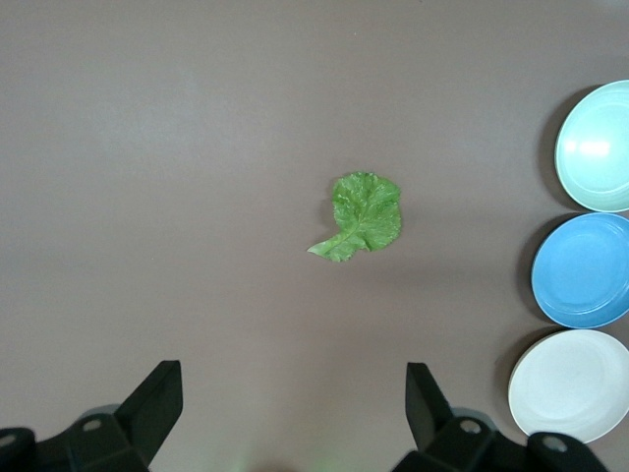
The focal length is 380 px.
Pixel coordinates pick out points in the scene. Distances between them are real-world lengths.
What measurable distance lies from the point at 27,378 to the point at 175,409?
70.4 centimetres

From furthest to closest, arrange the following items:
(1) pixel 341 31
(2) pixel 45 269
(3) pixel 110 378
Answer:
1. (3) pixel 110 378
2. (2) pixel 45 269
3. (1) pixel 341 31

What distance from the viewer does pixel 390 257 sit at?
63.3 centimetres

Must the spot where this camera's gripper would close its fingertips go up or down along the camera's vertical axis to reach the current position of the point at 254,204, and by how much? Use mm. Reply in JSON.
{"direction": "up", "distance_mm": 120}

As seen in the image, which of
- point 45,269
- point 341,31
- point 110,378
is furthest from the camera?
point 110,378

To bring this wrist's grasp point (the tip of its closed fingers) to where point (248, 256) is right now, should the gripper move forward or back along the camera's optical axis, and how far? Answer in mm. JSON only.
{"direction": "forward", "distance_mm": 461}

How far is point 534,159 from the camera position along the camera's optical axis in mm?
608

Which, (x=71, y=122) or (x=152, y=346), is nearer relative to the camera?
(x=71, y=122)

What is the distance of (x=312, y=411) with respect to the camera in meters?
0.68

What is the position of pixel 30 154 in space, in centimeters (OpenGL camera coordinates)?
(-44.4, 13.2, -58.5)

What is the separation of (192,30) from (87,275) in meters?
0.42

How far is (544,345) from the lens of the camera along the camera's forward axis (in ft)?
2.15

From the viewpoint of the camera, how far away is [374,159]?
1.974 feet

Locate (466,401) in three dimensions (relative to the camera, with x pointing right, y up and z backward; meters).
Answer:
(0.271, -0.294, -0.690)

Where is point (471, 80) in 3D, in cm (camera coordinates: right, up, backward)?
(23.6, 24.6, -58.1)

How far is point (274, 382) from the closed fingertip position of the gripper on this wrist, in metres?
0.54

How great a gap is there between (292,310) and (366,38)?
1.451ft

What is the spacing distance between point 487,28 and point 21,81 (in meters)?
0.70

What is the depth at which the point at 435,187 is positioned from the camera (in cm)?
61.3

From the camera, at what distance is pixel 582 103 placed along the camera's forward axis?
57.1 centimetres

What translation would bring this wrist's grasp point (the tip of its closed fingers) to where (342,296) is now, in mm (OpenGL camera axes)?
(52, -33, -480)

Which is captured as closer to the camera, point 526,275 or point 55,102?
point 55,102

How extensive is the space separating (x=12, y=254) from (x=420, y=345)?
0.70 metres

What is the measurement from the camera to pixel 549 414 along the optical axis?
2.273 ft

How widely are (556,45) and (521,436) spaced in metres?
0.68

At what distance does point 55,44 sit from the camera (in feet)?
1.82

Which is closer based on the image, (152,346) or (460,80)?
(460,80)
